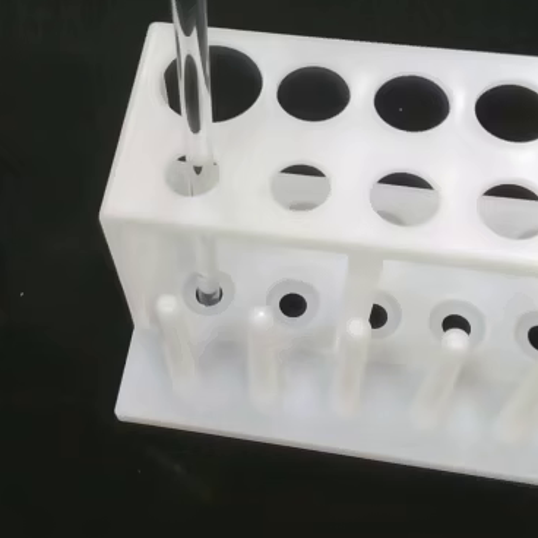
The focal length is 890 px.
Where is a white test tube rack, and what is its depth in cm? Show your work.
Pixel: (509, 347)
Edge pixels: (384, 459), (422, 49)
Size in pixels = sqrt((422 - 384)^2 + (459 - 49)^2) = 412 px
Actual size: about 13.1 cm
Depth = focal length * actual size / size in pixels = 890 * 13.1 / 412 = 28.3 cm
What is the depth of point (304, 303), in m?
0.32
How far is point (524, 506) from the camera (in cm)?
28.4
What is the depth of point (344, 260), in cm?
32.5
